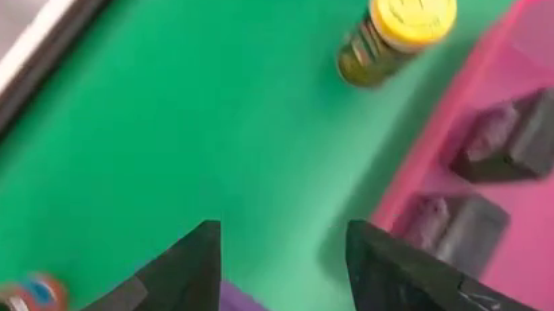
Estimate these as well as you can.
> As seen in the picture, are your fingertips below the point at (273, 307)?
no
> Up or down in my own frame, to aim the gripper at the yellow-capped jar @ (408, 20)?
up
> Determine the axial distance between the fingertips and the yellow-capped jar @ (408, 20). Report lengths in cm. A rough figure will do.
17 cm
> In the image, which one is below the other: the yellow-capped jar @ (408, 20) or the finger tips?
the finger tips
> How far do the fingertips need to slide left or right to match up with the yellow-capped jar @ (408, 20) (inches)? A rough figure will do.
right: 3 in
